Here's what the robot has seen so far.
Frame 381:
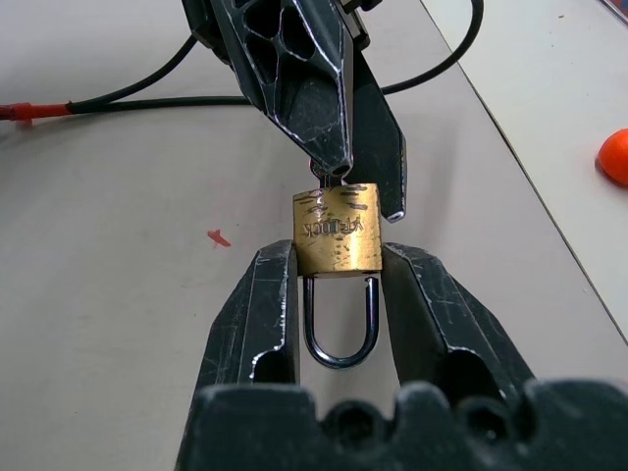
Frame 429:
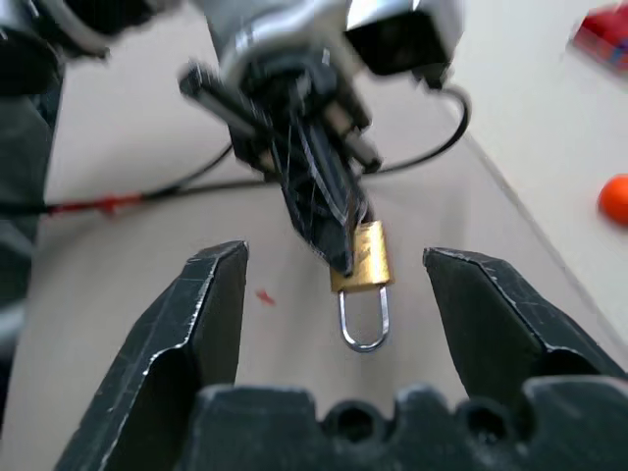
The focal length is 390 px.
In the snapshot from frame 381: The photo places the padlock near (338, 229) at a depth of 103 millimeters.
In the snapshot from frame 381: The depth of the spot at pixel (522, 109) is 274 millimeters.
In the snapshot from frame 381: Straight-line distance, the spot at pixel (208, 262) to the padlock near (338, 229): 117 millimeters.
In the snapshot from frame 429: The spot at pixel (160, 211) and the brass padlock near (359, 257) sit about 206 millimeters from each other.
